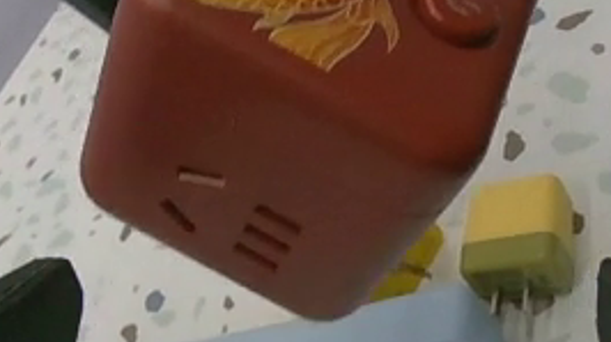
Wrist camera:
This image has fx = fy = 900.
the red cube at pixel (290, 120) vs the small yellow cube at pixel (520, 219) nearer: the red cube
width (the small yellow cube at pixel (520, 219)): 4.3 centimetres
